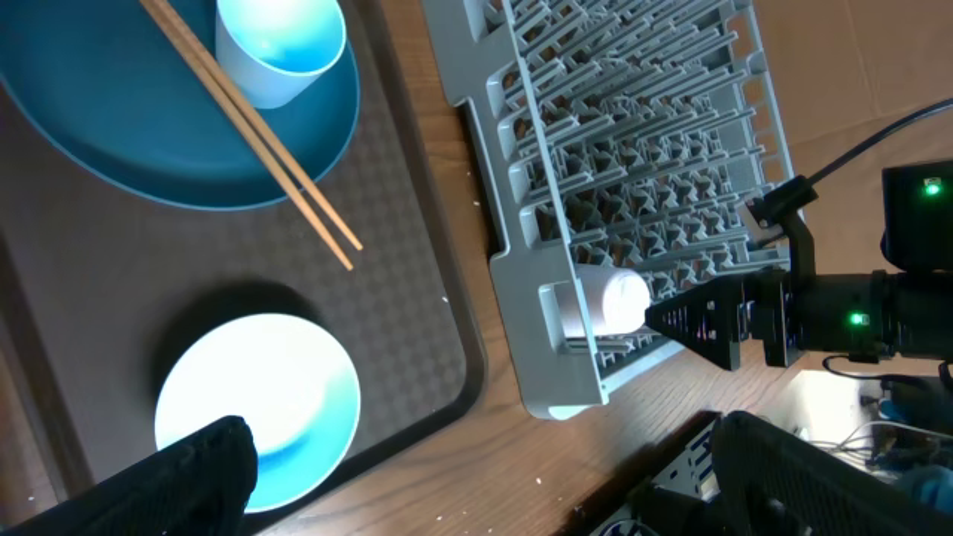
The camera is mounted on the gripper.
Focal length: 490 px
Prompt: Seen from the wrist camera, if a straight sideways move brings the gripper against the light blue cup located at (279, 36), which side of the light blue cup, right or left, stays untouched?
(a) right
(b) left
Response: b

Prompt: Would a small pan to the left move the light blue cup closer to the edge of the picture?
(a) yes
(b) no
Response: b

